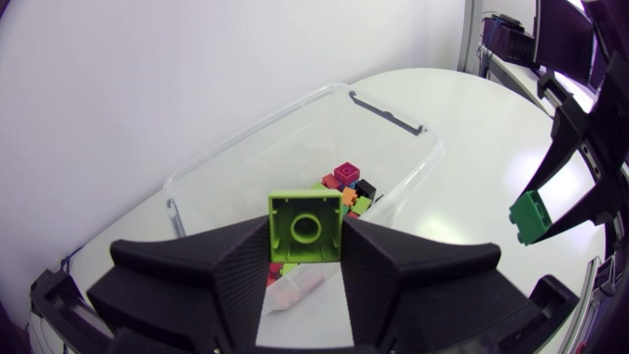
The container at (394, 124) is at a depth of twenty-seven centimetres.
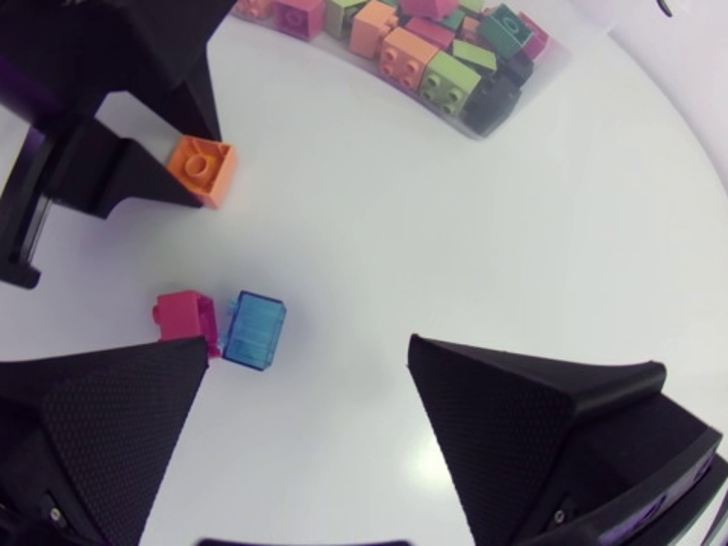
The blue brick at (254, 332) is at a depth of fourteen centimetres.
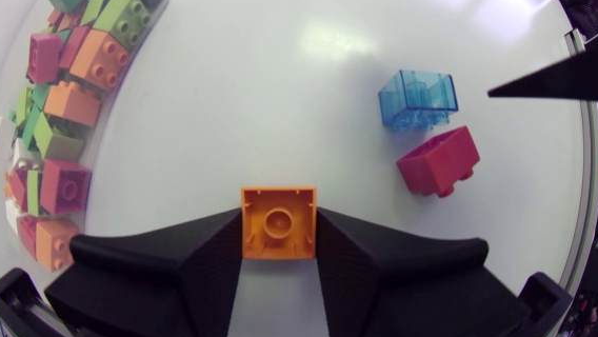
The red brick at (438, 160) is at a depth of nine centimetres.
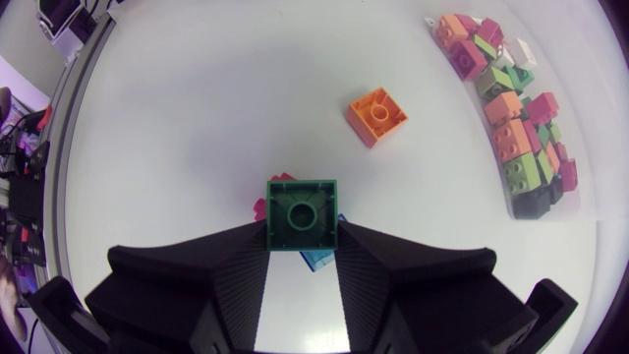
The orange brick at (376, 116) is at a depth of sixteen centimetres.
